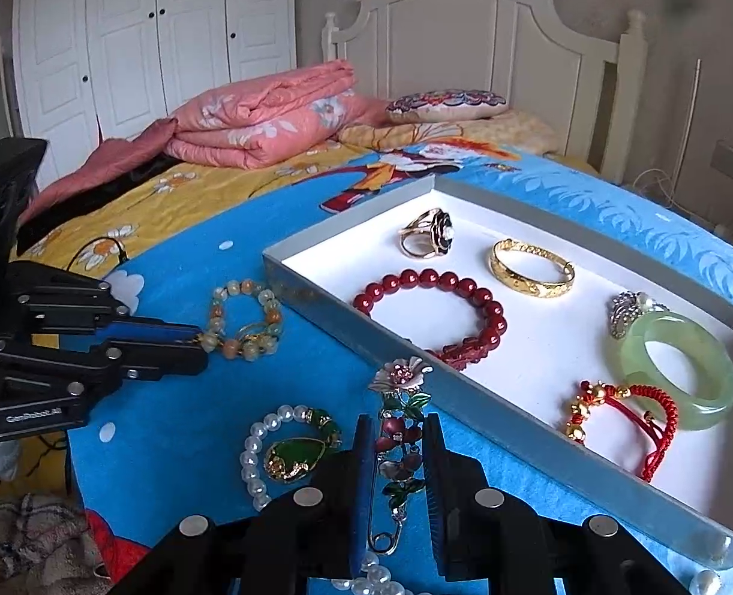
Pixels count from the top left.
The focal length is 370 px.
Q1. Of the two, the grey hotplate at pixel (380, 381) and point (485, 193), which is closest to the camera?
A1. grey hotplate not visible

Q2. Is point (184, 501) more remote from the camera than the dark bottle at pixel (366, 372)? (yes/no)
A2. dark bottle not visible

Q3. Give a pixel on a flower brooch, and its distance along the optical axis in cm.
A3. (399, 378), 13cm

Q4. Do you think point (672, 359) or point (597, 81) is closer to the camera?
A4. point (672, 359)

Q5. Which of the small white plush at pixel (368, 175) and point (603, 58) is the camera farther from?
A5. not visible

Q6. How far does the green pendant lie from the point of view of this shot in cm? No need to be exact. Just the number.
A6. 14

Q7. Check whether the camera can see a white headboard. (yes/no)
A7. yes

Q8. Point (578, 254) is less than 9.3cm from camera, true? (yes/no)
A8. no

Q9. Is a grey tray in the frame? (yes/no)
A9. yes

